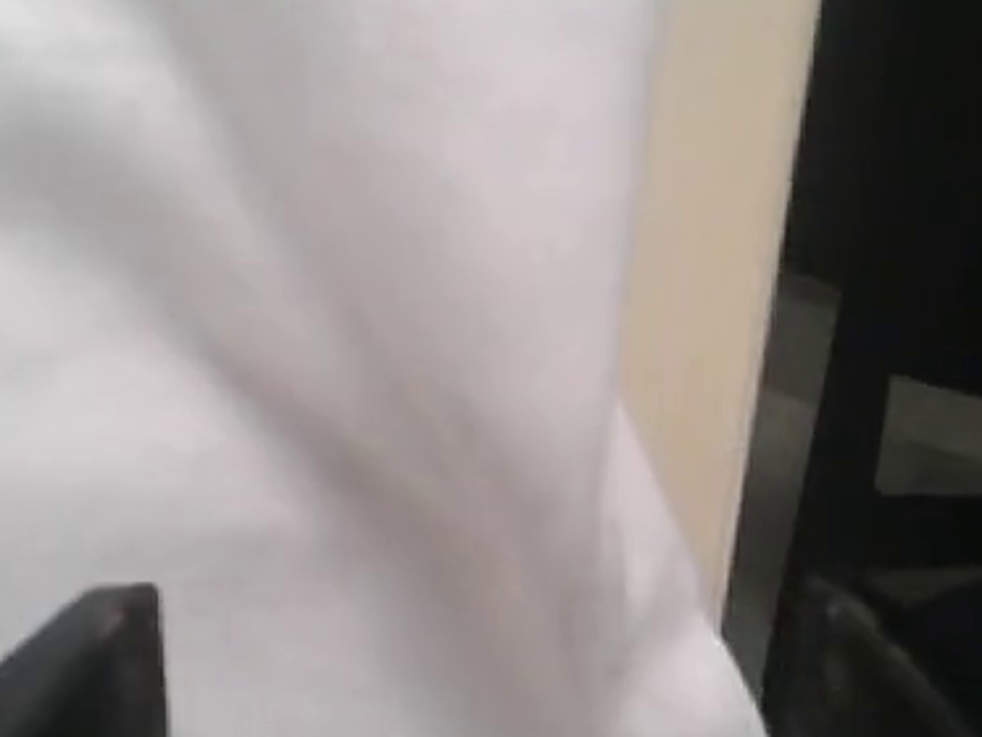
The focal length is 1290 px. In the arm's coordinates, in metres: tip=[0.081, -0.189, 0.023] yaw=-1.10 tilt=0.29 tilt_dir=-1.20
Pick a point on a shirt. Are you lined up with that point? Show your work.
Shirt: pixel (164, 159)
Going straight down, the gripper lands at: (407, 509)
Gap right in the image: about -0.024 m
Gap up in the image: about 0.043 m
Image right, in the arm's axes = (cos(yaw), sin(yaw)) = (cos(-1.10), sin(-1.10)) = (0.454, -0.891)
Image up, in the arm's axes = (-sin(yaw), cos(yaw)) = (0.891, 0.454)
Move = gap right * image right + gap up * image up = -0.024 * (0.454, -0.891) + 0.043 * (0.891, 0.454) = (0.027, 0.041) m
Target = tip + move = (0.081, -0.189) + (0.027, 0.041) = (0.108, -0.148) m
Length of the move = sqrt(0.027^2 + 0.041^2) = 0.049 m
Lined up (within 0.02 m)? 0.049 >= 0.02, so no
